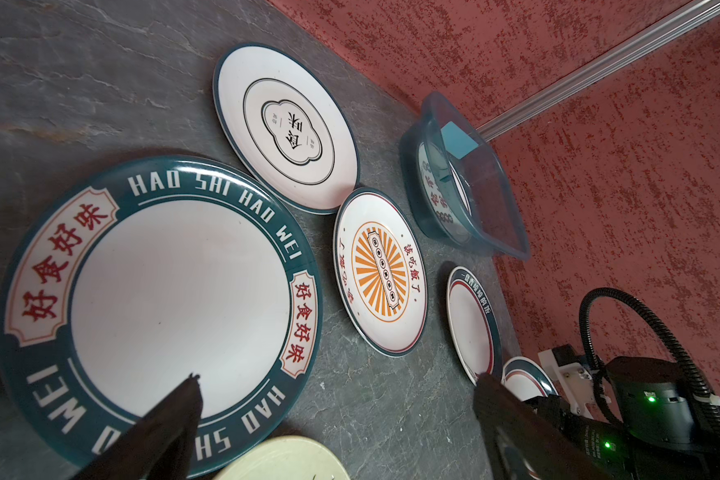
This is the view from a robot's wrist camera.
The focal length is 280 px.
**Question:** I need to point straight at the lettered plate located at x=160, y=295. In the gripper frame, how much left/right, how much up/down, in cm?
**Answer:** 10.7 cm left, 2.1 cm down

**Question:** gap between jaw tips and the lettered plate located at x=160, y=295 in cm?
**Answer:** About 13.3 cm

